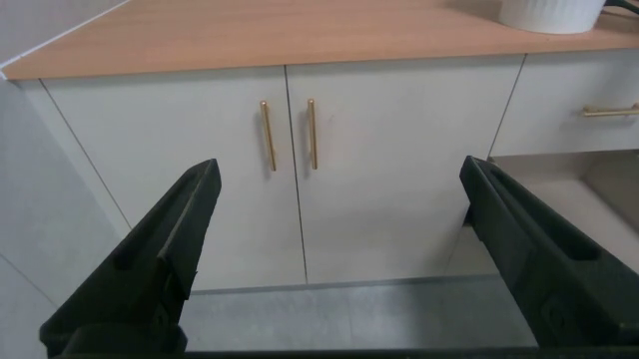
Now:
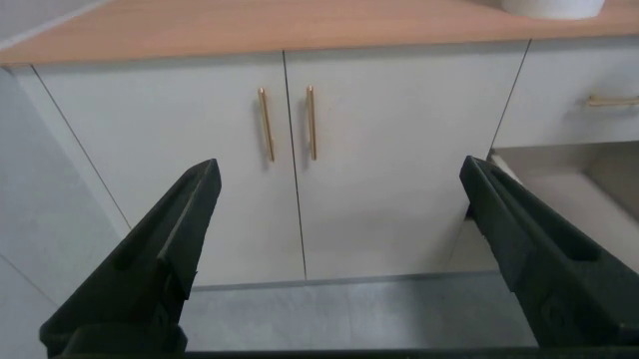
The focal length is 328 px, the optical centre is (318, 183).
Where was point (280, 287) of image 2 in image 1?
[281, 290]
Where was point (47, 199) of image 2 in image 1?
[55, 208]
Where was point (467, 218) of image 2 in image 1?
[466, 223]
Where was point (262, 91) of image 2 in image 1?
[264, 104]
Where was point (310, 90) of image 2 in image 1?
[310, 102]
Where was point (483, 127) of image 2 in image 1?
[481, 136]
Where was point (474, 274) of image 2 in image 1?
[473, 277]
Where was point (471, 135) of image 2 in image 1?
[469, 144]
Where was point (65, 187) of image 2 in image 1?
[72, 196]
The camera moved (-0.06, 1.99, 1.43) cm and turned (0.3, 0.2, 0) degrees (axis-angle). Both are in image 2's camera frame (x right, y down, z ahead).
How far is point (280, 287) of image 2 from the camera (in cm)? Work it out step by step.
In image 1: (281, 290)
Lens distortion: small
Corrected for the turn = (281, 290) rotated by (-0.3, -0.2, 0) degrees = (280, 292)
Disparity in y = 292 − 287 = 5 px, too small to triangulate
Estimated depth ≈ 104.7 cm
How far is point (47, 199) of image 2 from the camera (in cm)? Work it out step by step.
In image 1: (55, 208)
Lens distortion: small
Corrected for the turn = (55, 208) rotated by (-0.3, -0.2, 0) degrees = (53, 210)
Disparity in y = 210 − 199 = 11 px
Pixels from centre = 210 − 183 = 27 px
Depth = (focal length × move down − pixels from centre × move ahead) / disparity = (328 × 1.99 − 27 × 1.43) / 11 = (652.72 − 38.61) / 11 = 614.11 / 11 = 55.8 cm
